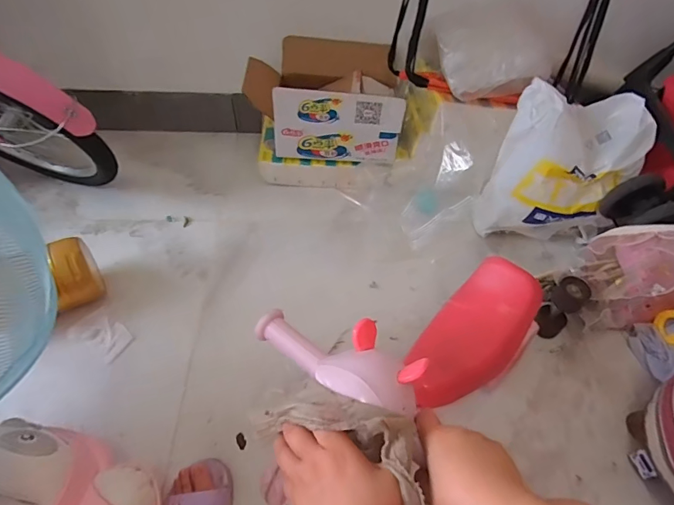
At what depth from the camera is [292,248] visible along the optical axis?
101.8 centimetres

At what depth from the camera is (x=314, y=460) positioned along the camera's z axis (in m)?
0.34

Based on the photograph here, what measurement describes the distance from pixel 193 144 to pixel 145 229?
316mm

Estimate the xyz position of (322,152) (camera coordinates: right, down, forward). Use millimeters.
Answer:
(-35, -247, 1046)

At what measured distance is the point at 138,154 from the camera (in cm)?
119.3

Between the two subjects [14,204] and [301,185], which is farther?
[301,185]

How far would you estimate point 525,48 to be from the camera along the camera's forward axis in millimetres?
872

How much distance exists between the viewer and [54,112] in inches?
31.04

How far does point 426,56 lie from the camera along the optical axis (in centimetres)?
105.2

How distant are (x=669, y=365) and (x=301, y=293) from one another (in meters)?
0.74

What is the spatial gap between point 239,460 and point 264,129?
30.40 inches

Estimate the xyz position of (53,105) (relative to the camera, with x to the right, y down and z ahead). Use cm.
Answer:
(-50.6, -26.4, 78.7)

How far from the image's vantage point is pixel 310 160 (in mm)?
1074

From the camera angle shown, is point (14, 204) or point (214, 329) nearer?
point (14, 204)

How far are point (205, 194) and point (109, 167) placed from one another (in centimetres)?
22.4

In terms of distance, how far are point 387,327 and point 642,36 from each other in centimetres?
102.4

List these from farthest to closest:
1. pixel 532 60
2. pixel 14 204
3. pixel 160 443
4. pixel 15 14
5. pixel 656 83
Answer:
pixel 15 14 > pixel 656 83 > pixel 532 60 > pixel 160 443 > pixel 14 204

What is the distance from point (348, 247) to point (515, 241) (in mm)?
414

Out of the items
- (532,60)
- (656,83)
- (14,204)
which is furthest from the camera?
(656,83)

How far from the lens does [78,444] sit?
0.59 meters

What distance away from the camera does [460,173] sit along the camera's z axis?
3.011 feet

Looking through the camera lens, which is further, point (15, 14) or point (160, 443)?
point (15, 14)

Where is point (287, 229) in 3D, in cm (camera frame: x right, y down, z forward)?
(-11.9, -5.5, 104.3)
